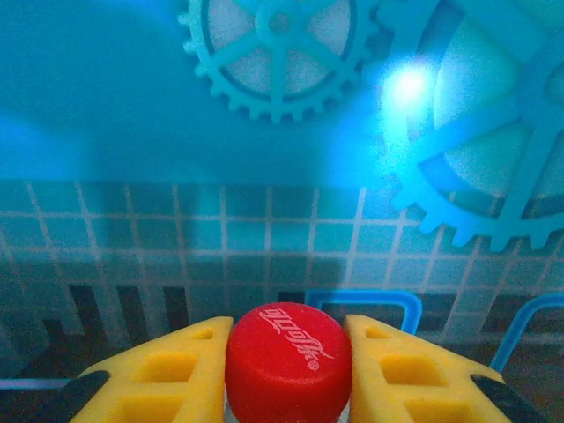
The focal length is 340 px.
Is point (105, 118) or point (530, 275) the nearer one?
point (105, 118)

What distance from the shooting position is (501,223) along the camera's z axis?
0.294 m

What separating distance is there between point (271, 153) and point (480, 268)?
22.3 cm

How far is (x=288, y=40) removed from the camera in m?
0.221

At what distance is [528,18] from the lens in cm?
21.8

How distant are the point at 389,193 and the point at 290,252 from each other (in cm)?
9.7

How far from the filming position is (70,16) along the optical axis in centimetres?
21.0

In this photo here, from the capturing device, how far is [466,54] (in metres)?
0.228

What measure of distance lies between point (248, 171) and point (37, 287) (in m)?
0.230

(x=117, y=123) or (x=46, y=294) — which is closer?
(x=117, y=123)

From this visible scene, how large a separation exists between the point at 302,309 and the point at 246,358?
0.062 ft

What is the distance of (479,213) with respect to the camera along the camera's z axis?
0.288 m

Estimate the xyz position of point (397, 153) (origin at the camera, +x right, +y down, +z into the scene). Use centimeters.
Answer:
(8.8, -4.4, 26.1)

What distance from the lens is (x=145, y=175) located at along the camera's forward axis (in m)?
0.264

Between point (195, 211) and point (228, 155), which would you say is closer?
point (228, 155)

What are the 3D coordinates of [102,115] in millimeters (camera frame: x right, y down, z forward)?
(-127, -67, 240)

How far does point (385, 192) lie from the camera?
0.276 metres
